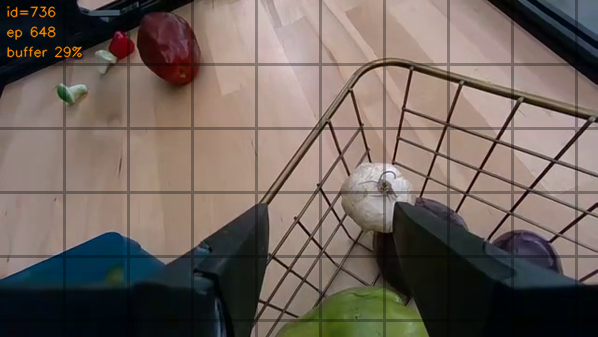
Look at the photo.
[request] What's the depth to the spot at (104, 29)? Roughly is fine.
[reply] around 0.49 m
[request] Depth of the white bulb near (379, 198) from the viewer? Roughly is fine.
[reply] around 0.16 m
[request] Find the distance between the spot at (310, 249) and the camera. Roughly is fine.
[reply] around 0.26 m
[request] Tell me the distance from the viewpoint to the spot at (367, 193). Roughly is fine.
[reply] around 0.16 m
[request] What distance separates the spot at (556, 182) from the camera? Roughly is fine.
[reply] around 0.24 m
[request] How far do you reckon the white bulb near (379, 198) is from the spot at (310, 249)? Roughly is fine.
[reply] around 0.12 m
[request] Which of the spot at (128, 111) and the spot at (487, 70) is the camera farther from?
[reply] the spot at (128, 111)
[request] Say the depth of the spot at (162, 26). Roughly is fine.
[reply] around 0.37 m
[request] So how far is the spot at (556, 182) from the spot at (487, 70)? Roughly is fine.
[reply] around 0.13 m
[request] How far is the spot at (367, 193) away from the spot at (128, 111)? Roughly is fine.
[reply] around 0.37 m
